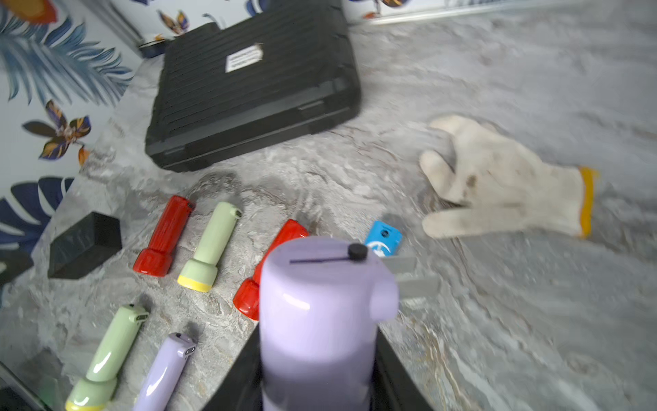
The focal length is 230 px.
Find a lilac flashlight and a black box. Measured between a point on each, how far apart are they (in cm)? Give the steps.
Lilac flashlight: at (176, 348), depth ≈ 29.3 cm
Black box: at (222, 114), depth ≈ 35.2 cm
Difference in the image plane ≈ 30.1 cm
Depth difference = 35.2 - 29.3 = 5.9 cm
Total distance = sqrt(difference in the image plane^2 + depth difference^2) = sqrt(30.1^2 + 5.9^2) = 30.7 cm
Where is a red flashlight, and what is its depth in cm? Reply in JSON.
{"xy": [154, 260], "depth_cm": 34.8}
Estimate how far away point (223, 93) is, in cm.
36.9
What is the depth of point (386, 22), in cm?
43.3
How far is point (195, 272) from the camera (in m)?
0.311
